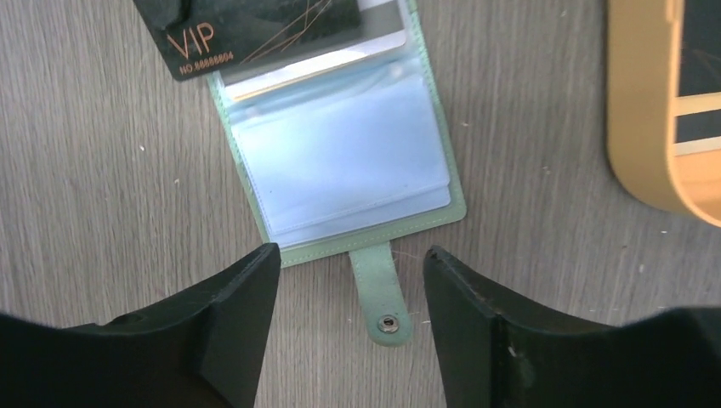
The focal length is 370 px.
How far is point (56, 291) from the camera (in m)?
0.203
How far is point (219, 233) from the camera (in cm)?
19.4
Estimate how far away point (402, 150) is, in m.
0.174
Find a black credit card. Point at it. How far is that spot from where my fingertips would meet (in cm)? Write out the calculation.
Where the fingertips would meet: at (348, 253), depth ≈ 14.9 cm
Black credit card: at (213, 34), depth ≈ 15.1 cm
Ahead = object depth - fingertip depth = 15.1 - 14.9 = 0.2 cm
Right of the fingertips ≈ -5.6 cm
Down from the fingertips ≈ -9.0 cm
Total distance = √(ahead² + right² + down²) = √(0.2² + (-5.6)² + (-9.0)²) = 10.6 cm
